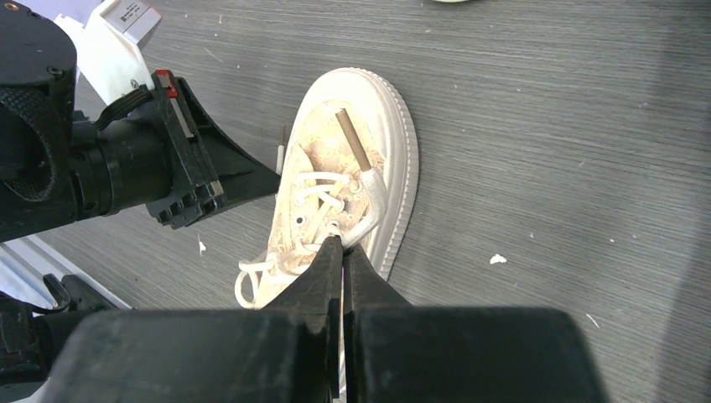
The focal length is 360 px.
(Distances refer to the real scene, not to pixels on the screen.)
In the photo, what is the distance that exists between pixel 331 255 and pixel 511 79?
0.209 m

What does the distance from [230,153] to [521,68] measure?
8.84 inches

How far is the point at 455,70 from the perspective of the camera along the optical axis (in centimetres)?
27.4

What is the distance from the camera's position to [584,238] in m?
0.228

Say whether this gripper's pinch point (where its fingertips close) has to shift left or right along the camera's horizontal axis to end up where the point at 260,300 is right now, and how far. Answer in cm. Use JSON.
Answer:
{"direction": "left", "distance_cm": 6.0}

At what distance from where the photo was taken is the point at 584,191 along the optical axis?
0.756 feet

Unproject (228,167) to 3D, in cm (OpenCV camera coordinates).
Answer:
(-9.4, -3.0, 27.9)

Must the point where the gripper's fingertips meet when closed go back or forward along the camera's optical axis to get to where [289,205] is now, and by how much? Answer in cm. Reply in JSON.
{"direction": "forward", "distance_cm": 11.4}

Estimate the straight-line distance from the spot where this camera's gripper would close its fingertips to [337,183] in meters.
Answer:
0.107

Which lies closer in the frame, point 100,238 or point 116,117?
point 116,117

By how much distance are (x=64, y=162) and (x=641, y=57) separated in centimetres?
33.4

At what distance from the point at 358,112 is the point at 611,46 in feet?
0.553

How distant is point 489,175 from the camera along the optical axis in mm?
256

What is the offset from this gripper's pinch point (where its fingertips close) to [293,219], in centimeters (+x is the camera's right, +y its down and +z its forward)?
(-3.8, -0.8, 10.9)

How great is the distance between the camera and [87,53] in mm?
241

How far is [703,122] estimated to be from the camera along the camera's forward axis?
0.683ft

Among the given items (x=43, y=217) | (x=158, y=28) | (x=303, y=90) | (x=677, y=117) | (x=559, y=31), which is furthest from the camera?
(x=158, y=28)

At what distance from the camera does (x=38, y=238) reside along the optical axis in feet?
1.655

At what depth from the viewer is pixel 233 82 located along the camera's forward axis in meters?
0.372

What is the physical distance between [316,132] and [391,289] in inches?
7.72

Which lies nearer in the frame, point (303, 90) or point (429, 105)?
point (429, 105)

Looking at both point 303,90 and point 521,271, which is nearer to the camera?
point 521,271

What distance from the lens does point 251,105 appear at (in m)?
0.358

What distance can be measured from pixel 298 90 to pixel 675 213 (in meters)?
0.292

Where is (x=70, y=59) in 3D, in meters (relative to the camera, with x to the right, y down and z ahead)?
(-0.120, -0.063, 0.153)

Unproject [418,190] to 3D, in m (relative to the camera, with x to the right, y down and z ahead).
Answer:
(0.052, -0.012, 0.277)

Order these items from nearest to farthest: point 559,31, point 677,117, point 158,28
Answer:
1. point 677,117
2. point 559,31
3. point 158,28
